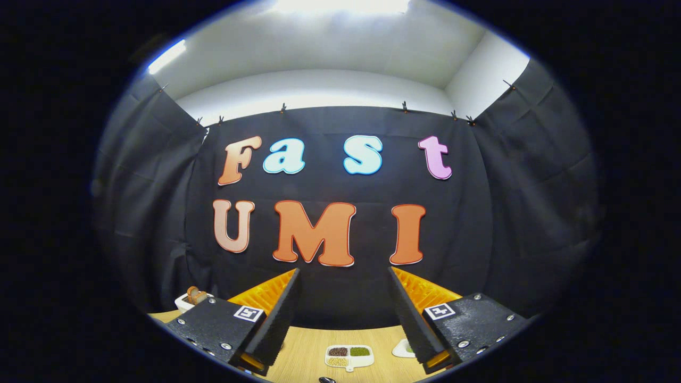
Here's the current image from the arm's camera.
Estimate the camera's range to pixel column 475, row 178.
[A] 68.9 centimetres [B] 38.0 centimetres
A
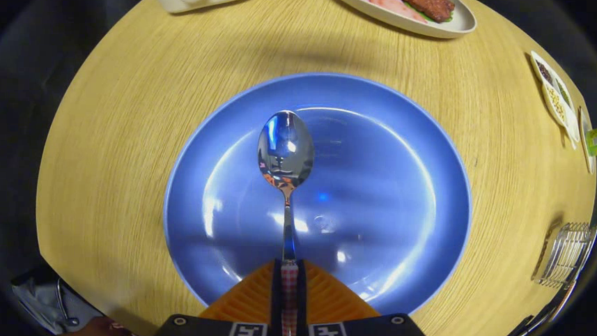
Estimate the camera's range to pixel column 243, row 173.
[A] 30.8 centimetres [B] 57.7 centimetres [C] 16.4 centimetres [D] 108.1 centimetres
C
